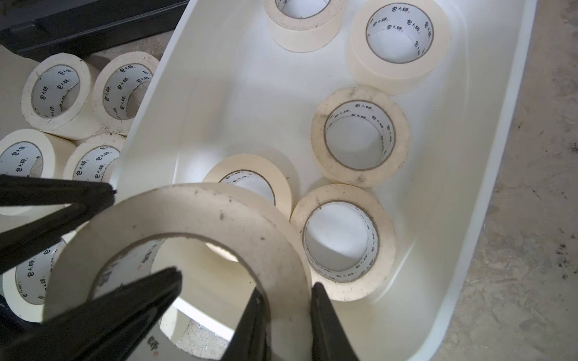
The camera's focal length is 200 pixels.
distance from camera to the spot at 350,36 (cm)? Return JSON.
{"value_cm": 25.7}
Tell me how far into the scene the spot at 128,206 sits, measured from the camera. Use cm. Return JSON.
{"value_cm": 8.1}
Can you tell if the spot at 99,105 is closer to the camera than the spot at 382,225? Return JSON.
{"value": false}
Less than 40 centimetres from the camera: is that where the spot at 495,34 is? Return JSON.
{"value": true}
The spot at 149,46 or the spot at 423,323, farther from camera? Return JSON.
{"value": "spot at 149,46"}
